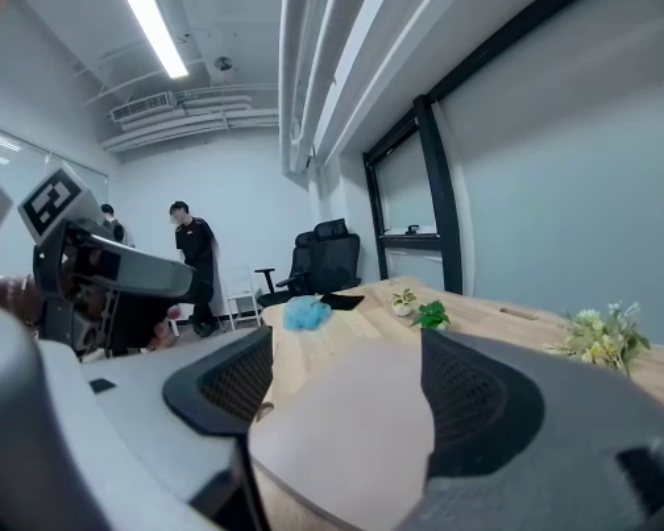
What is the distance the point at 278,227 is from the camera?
2705 mm

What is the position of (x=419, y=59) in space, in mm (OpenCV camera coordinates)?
(397, -908, 554)

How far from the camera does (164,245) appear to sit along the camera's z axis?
2.409 m

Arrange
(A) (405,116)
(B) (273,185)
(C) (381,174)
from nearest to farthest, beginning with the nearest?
(A) (405,116)
(C) (381,174)
(B) (273,185)

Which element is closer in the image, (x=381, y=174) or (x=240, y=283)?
(x=381, y=174)

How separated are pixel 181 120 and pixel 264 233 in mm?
1970

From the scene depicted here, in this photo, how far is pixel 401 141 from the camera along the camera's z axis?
1.221 metres

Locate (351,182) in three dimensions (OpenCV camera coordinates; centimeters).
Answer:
(18.5, -80.5, 180.5)

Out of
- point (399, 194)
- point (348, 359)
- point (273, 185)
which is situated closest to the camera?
point (348, 359)

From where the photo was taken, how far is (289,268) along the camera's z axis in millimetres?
2789

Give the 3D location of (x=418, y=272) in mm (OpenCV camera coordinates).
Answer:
(681, 65, 1500)

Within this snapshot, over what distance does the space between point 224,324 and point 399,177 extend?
2809mm

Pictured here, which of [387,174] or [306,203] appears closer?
[387,174]

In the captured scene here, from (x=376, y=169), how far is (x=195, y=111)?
98.02 inches

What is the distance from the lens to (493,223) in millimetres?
788

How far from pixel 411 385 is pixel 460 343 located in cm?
28.5

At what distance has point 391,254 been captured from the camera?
187.5cm

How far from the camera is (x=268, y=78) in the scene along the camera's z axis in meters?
1.881

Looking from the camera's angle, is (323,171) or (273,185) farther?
(273,185)

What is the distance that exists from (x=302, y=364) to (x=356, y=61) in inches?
56.82

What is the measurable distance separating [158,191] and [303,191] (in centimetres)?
224.7

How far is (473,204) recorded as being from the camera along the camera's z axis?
877 mm

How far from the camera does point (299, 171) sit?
8.501ft
